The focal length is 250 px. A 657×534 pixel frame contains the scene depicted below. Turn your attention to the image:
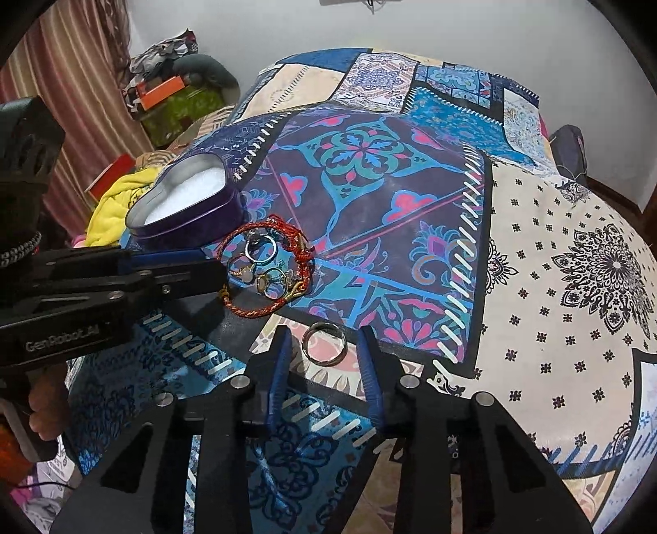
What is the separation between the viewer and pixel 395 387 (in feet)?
0.249

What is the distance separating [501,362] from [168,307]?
198mm

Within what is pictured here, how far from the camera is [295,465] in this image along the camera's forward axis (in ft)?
0.286

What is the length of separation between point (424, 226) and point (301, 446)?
145mm

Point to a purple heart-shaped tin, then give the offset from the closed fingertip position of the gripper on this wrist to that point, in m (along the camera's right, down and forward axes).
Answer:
(184,224), offset (-0.094, -0.069, 0.025)

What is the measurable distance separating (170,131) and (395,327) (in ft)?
5.852

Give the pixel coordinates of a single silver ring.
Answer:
(325, 343)

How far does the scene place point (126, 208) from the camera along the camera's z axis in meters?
0.405

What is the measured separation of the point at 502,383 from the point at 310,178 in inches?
7.45

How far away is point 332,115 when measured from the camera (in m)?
0.227

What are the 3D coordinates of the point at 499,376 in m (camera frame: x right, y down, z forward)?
(0.090, 0.052, 0.095)

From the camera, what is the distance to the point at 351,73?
49.1 cm

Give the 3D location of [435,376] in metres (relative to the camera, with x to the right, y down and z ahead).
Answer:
(0.056, 0.051, 0.107)

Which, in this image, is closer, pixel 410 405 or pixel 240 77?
pixel 410 405

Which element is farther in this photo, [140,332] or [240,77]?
[240,77]

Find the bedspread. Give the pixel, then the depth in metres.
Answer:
[533, 246], 0.130 metres

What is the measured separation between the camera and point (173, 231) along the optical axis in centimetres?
15.5

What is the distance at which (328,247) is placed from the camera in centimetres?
16.1

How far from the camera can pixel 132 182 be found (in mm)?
422

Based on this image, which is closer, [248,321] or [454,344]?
[454,344]
